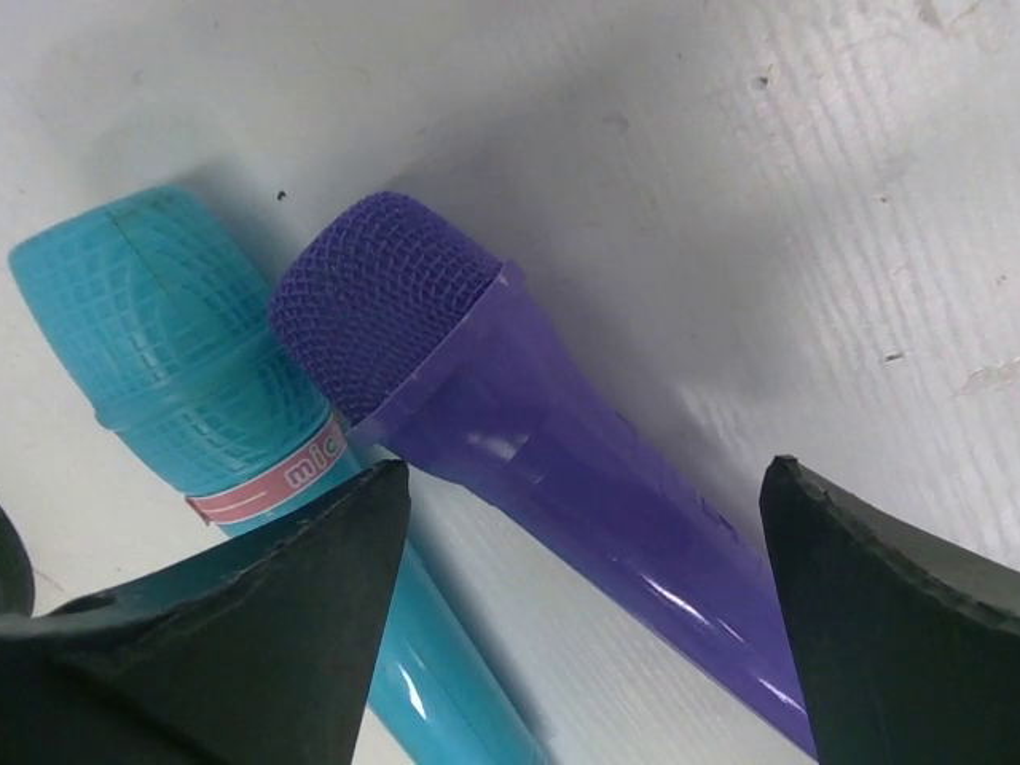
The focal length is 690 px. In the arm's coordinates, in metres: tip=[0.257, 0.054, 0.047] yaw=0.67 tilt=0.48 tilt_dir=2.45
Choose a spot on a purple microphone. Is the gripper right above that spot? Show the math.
Purple microphone: at (552, 431)
Where the gripper would land: (578, 463)
Gap right in the picture ≈ -0.005 m
Gap up in the picture ≈ 0.009 m
Picture right, in the arm's axes = (cos(yaw), sin(yaw)) = (cos(0.67), sin(0.67)) = (0.784, 0.621)
Picture up, in the arm's axes = (-sin(yaw), cos(yaw)) = (-0.621, 0.784)
Move = gap right · picture right + gap up · picture up = -0.005 · (0.784, 0.621) + 0.009 · (-0.621, 0.784) = (-0.010, 0.004) m
New position = tip + move = (0.257, 0.054) + (-0.010, 0.004) = (0.247, 0.058) m
Length of the move = √((-0.010)² + 0.004²) = 0.011 m
Lined up (within 0.02 m)? 0.011 < 0.02, so yes
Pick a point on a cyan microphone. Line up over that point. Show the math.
Cyan microphone: at (169, 351)
Where the gripper would land: (578, 463)
Gap right in the picture ≈ -0.080 m
Gap up in the picture ≈ 0.028 m
Picture right, in the arm's axes = (cos(yaw), sin(yaw)) = (cos(0.67), sin(0.67)) = (0.784, 0.621)
Picture up, in the arm's axes = (-sin(yaw), cos(yaw)) = (-0.621, 0.784)
Move = gap right · picture right + gap up · picture up = -0.080 · (0.784, 0.621) + 0.028 · (-0.621, 0.784) = (-0.080, -0.028) m
New position = tip + move = (0.257, 0.054) + (-0.080, -0.028) = (0.177, 0.026) m
Length of the move = √((-0.080)² + (-0.028)²) = 0.085 m
Lined up already (within 0.02 m)? 0.085 ≥ 0.02, so no
